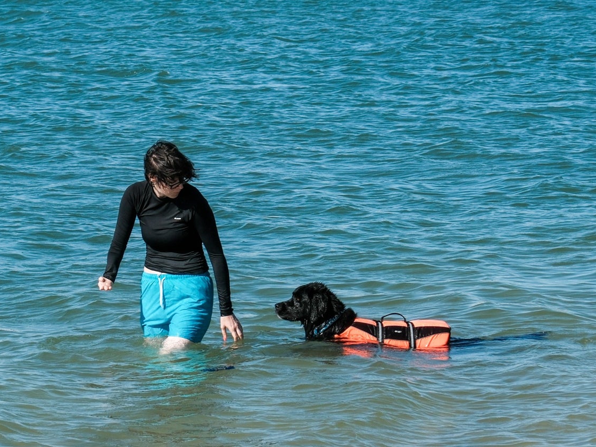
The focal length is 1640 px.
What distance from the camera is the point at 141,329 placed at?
1505 centimetres

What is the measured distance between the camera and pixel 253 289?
1750cm

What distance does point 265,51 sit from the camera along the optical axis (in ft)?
146

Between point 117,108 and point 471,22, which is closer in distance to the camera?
point 117,108

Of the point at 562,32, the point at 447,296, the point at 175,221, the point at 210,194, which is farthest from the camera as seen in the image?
the point at 562,32

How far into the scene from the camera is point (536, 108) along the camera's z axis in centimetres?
3437

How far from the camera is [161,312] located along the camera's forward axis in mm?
11931

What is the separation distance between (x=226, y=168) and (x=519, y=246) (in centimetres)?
884

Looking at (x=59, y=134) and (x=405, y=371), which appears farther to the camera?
(x=59, y=134)

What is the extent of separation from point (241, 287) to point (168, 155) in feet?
23.0

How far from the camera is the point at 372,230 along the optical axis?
21.5 metres

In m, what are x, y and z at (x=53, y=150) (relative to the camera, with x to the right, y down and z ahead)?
(-4.41, -1.32, 29.66)

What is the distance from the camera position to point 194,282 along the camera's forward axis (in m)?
11.7

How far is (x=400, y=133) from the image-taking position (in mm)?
31779

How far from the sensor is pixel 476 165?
90.5 ft

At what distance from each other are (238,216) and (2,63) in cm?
2140

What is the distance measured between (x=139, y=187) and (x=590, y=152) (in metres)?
18.0

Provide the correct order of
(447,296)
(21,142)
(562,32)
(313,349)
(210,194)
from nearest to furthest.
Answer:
1. (313,349)
2. (447,296)
3. (210,194)
4. (21,142)
5. (562,32)

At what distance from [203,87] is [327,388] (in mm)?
28092

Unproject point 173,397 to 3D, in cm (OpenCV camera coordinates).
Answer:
(-87, 122, 1151)

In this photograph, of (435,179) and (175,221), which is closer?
(175,221)

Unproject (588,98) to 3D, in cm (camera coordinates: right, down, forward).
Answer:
(630, -272, 3565)

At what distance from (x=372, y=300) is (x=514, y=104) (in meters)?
19.1
